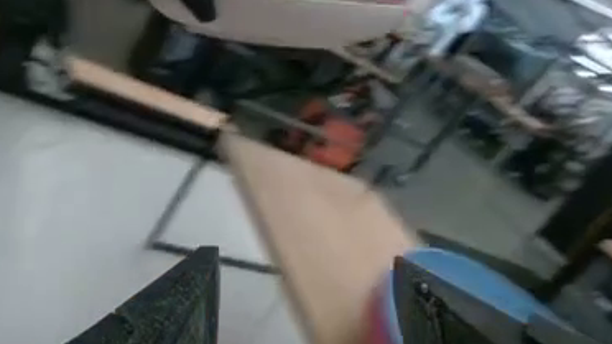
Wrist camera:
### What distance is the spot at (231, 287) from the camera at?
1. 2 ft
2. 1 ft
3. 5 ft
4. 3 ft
1. 2 ft

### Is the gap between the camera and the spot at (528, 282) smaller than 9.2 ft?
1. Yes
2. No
2. No

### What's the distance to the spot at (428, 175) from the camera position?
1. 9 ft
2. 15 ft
2. 15 ft

